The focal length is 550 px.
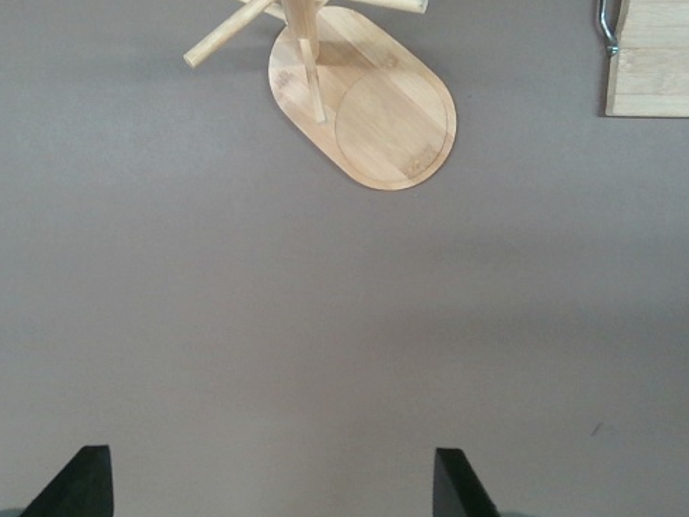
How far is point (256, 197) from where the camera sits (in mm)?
604

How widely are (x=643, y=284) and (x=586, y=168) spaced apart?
0.485 ft

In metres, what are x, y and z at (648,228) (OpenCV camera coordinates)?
(0.335, -0.033, 0.626)

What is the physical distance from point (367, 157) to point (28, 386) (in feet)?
1.58

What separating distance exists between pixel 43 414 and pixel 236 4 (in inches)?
20.59

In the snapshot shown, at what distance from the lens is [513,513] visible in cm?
67.1

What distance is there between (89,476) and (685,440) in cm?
72.7

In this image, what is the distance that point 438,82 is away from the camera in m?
0.58

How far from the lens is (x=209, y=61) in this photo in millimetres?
581

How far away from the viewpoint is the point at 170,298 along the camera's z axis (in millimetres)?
617

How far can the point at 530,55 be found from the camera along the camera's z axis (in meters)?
0.59

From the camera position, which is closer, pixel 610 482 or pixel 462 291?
pixel 462 291

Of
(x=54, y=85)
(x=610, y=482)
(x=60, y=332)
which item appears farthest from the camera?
(x=610, y=482)

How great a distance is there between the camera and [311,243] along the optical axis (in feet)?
2.01

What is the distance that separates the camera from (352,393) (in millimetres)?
642

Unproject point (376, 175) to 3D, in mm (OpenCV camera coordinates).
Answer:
(33, -89, 595)

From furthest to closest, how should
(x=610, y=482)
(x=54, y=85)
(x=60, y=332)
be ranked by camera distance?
1. (x=610, y=482)
2. (x=60, y=332)
3. (x=54, y=85)

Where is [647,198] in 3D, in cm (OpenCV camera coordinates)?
(33.0, -6.5, 62.1)

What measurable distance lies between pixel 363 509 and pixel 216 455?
0.628 ft

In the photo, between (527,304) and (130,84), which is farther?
(527,304)

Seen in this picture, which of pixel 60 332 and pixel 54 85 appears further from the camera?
pixel 60 332

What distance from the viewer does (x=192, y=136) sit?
1.941 ft

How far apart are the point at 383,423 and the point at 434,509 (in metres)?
0.52
